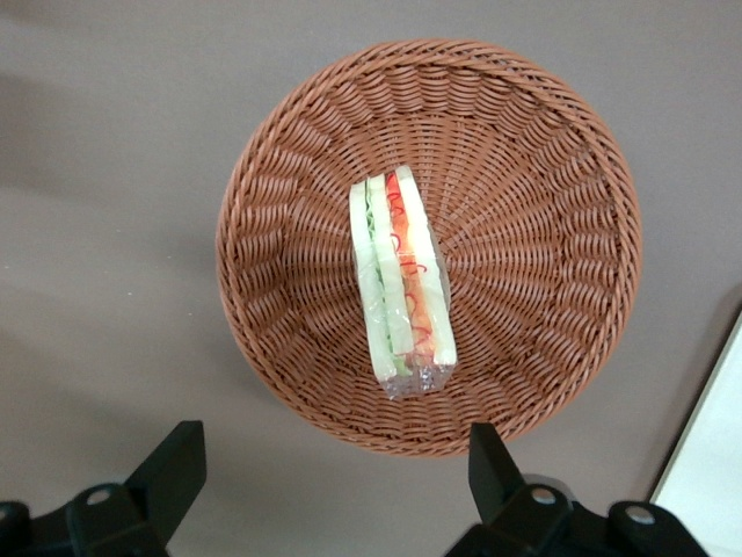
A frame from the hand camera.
narrower than 10 cm, the round reddish-brown basket?
no
Need to know the nearer one: the sandwich or the round reddish-brown basket.
the sandwich
How far is the cream tray from where the picture was taken?
~39.4 cm
